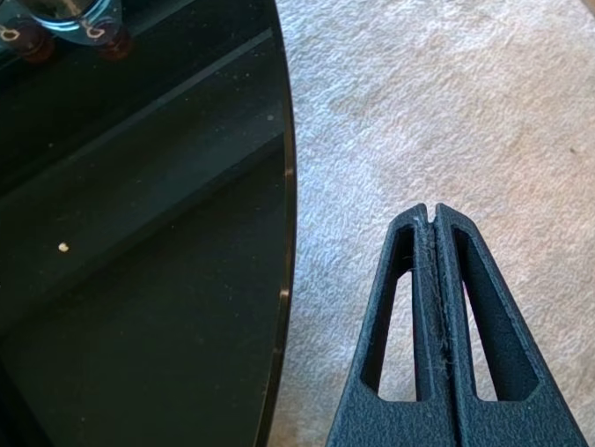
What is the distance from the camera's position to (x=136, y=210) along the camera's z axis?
27.3 cm

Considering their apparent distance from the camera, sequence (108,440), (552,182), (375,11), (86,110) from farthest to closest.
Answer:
1. (375,11)
2. (552,182)
3. (86,110)
4. (108,440)

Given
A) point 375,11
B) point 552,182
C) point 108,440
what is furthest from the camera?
point 375,11

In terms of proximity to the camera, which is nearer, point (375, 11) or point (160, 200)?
point (160, 200)

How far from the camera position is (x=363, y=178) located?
718 millimetres

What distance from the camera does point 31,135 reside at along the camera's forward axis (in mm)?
290

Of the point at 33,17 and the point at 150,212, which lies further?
the point at 33,17

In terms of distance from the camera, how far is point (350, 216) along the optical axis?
0.71 metres

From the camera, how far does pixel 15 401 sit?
10.23 inches

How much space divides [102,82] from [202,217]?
83 millimetres

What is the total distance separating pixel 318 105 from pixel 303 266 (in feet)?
0.69

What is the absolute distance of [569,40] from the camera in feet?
2.39

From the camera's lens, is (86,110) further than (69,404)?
Yes

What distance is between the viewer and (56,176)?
28.3cm

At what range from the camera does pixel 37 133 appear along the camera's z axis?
0.952 ft

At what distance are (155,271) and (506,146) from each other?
0.56 m

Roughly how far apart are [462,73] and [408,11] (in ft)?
0.37

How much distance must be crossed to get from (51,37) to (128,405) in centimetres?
17.9

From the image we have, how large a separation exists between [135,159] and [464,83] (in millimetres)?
559

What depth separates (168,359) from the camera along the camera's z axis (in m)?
0.25

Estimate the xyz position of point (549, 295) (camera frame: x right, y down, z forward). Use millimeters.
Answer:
(304, 87, 655)

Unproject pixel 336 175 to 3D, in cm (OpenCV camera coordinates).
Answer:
(5.1, -5.8, 72.3)

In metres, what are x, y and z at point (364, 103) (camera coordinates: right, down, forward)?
(0.088, -0.153, 0.741)
